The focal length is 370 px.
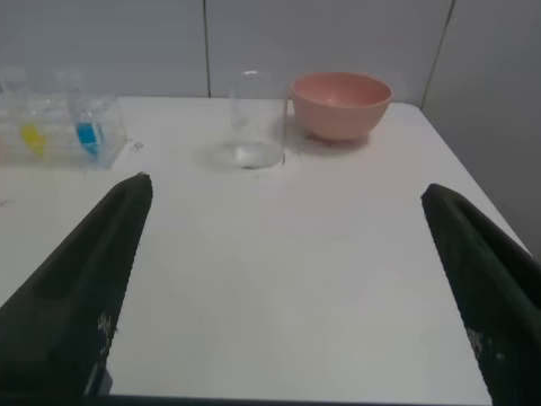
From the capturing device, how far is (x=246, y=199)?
17.32 inches

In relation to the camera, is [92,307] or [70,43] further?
[70,43]

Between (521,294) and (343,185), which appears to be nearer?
(521,294)

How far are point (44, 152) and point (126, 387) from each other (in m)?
0.356

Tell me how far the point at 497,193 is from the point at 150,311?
79.8cm

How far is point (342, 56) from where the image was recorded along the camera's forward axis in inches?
25.33

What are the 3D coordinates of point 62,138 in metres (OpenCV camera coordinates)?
(-0.276, -0.086, 0.474)

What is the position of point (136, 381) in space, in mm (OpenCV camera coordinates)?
(-97, 130, 259)

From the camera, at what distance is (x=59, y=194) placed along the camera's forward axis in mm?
436

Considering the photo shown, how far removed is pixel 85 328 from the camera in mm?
75

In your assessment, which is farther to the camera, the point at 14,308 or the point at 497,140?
the point at 497,140

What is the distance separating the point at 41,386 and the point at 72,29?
2.335 feet

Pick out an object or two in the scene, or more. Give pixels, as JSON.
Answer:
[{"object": "beaker", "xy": [254, 118]}]

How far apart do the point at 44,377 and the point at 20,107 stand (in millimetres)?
496

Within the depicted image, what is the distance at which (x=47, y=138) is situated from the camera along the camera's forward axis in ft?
1.530

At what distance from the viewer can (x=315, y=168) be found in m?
0.498

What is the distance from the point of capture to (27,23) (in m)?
0.609

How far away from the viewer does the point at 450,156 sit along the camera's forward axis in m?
0.537
